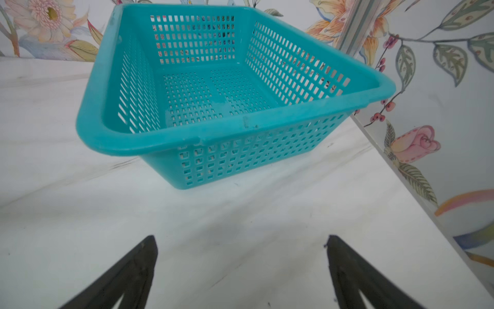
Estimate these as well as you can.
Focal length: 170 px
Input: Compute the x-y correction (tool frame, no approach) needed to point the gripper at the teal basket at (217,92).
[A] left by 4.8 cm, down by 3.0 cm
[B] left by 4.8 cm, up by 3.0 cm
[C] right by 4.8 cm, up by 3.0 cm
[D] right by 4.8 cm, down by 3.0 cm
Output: [B]
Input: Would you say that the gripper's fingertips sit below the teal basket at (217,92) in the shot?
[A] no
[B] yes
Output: [B]
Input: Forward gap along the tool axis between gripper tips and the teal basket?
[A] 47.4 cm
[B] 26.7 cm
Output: [B]
